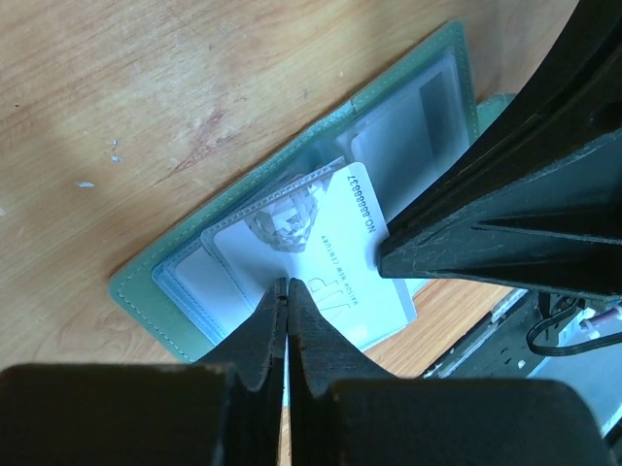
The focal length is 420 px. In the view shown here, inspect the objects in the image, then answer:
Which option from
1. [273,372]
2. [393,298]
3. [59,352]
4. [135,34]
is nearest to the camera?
[273,372]

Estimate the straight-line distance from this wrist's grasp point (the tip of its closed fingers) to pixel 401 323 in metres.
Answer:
0.056

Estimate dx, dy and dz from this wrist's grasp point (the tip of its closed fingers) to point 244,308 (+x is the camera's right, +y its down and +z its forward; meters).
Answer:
(-0.015, 0.008, 0.002)

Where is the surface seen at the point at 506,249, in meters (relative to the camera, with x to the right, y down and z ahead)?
(0.067, 0.006, 0.147)

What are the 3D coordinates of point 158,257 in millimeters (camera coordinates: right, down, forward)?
(-48, 8, 131)

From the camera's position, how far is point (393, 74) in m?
0.154

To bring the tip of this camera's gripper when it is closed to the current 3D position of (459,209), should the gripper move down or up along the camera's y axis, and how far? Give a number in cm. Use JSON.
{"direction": "up", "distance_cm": 2.6}

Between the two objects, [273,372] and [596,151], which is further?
[596,151]

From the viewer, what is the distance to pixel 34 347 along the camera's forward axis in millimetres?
121

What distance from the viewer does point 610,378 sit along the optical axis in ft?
1.830

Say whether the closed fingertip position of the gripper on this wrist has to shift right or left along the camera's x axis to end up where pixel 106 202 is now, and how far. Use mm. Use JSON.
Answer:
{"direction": "left", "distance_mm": 49}

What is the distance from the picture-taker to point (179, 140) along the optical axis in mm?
121

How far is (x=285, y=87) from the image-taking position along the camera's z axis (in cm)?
13.4

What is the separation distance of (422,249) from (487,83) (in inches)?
3.62

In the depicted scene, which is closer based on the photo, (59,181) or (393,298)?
(59,181)

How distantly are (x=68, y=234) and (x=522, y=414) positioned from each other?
0.118m

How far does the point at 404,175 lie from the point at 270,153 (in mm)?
63

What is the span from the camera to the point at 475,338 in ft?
0.934

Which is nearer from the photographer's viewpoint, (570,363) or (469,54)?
(469,54)

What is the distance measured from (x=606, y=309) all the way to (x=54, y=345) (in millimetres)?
442

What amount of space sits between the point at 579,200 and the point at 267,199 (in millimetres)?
97

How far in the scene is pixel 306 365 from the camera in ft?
0.250

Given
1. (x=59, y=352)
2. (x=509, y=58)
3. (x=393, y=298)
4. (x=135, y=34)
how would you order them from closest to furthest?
(x=135, y=34) → (x=59, y=352) → (x=393, y=298) → (x=509, y=58)

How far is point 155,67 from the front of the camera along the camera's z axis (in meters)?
0.110

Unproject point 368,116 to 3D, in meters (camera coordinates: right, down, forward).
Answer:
(0.021, -0.042, 0.153)

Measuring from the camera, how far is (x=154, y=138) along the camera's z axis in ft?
0.384
